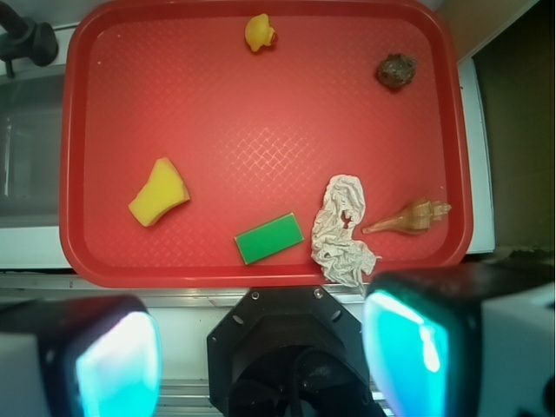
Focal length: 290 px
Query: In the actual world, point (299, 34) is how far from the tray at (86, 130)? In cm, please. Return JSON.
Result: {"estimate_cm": 24.8}
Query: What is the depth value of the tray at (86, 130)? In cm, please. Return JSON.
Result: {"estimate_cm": 29.1}
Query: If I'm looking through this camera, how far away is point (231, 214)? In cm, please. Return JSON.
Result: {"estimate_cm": 28.9}
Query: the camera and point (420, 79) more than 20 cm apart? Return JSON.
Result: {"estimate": true}
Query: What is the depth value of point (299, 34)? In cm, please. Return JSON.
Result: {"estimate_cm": 30.0}
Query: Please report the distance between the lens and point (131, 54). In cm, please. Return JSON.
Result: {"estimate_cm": 29.7}
